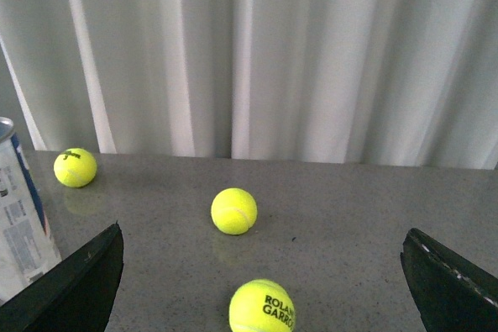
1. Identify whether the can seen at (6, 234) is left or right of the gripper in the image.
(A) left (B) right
A
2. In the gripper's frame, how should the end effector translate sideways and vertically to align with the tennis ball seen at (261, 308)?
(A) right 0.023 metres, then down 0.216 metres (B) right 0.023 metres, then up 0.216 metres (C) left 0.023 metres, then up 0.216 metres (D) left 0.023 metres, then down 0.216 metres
A
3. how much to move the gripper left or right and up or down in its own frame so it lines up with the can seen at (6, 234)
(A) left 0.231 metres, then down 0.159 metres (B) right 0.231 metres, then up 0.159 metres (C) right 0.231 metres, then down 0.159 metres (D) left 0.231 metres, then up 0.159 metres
A
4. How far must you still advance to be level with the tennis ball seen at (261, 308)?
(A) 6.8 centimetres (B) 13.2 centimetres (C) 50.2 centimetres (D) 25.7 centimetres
B
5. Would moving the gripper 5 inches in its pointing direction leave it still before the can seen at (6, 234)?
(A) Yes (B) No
A
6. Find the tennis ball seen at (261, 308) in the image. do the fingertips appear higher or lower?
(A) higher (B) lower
A
